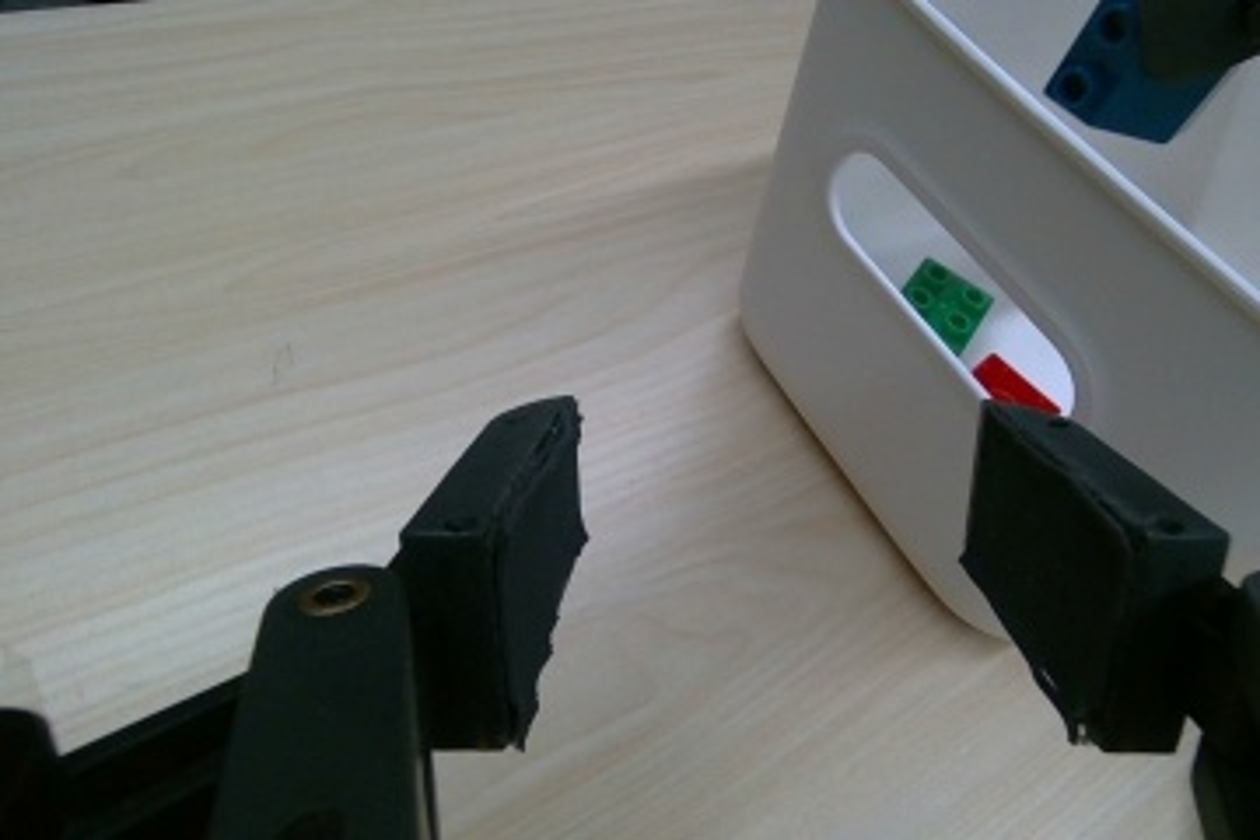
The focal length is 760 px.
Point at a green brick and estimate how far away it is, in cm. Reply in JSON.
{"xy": [953, 306], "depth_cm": 29.1}
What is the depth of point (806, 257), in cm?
22.5
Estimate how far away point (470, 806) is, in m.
0.191
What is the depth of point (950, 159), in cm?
16.4
